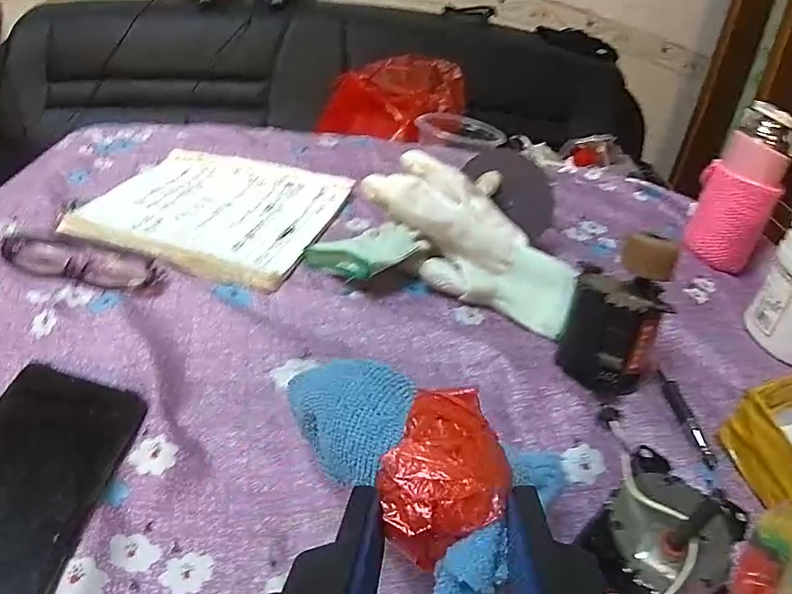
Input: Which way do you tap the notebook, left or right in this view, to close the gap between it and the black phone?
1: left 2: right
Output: 1
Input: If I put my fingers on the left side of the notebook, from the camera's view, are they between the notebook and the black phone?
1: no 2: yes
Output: 2
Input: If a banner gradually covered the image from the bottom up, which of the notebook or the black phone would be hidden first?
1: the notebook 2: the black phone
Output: 2
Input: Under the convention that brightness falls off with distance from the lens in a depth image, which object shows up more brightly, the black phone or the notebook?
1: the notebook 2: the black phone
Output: 2
